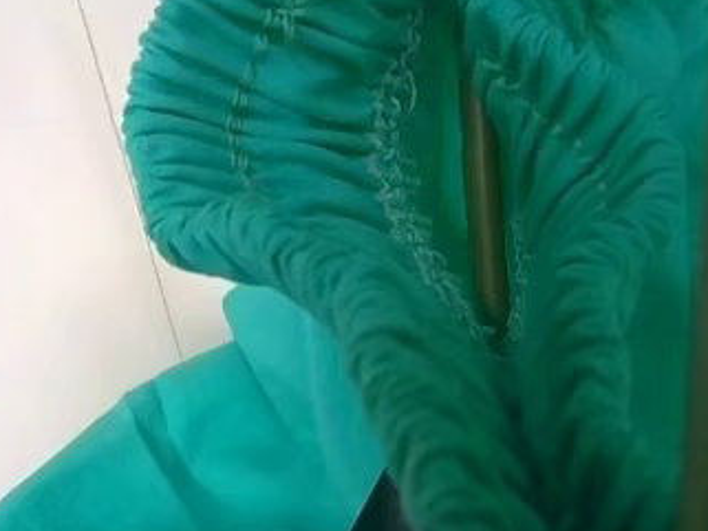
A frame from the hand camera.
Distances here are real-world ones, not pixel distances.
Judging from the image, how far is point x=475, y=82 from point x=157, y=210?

approximately 3.7 centimetres

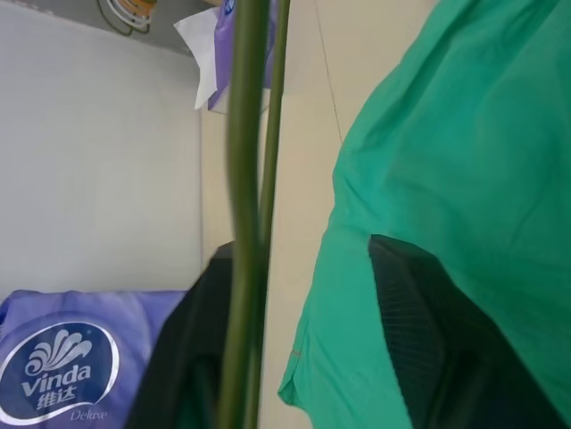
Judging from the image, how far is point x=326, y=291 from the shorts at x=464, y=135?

approximately 14.5 centimetres

